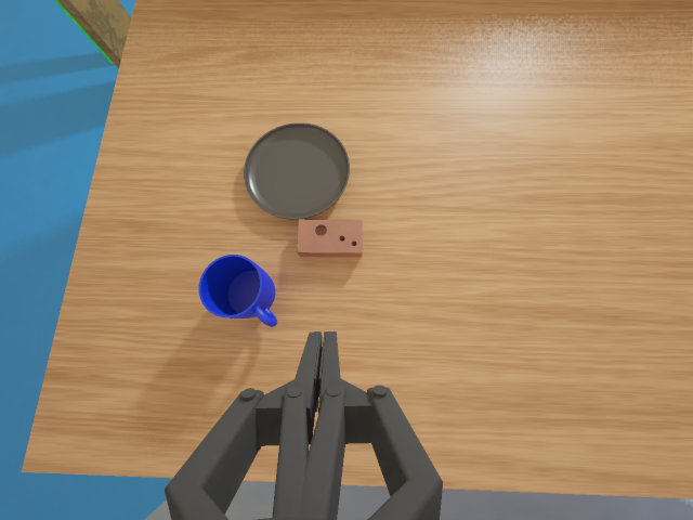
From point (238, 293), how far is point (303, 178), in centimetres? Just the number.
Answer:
19
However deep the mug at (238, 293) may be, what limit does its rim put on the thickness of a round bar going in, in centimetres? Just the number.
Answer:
7
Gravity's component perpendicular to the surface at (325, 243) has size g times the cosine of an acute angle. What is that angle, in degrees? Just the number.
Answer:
0
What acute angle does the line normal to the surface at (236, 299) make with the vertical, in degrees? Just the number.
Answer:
0
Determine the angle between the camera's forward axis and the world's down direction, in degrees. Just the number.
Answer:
14
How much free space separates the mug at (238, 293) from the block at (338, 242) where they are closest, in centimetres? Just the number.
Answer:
5
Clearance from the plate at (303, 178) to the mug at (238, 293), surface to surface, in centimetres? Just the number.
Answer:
8
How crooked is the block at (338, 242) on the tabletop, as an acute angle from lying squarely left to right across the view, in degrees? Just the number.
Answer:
1
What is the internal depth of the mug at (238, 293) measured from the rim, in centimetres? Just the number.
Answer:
7
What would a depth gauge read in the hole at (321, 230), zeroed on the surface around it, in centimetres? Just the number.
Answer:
1
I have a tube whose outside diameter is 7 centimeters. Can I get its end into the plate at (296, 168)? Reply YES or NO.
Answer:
YES.
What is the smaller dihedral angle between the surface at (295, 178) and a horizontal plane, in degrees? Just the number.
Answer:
0
